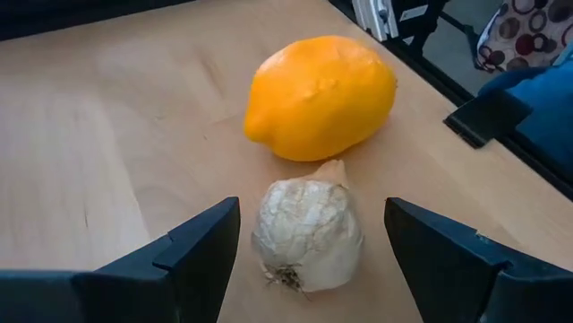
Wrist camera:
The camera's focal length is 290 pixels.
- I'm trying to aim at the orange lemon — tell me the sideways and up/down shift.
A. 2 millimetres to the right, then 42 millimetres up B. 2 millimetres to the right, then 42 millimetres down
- A
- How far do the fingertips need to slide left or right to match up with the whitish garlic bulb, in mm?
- 4 millimetres to the left
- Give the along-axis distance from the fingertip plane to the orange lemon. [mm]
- 21 millimetres
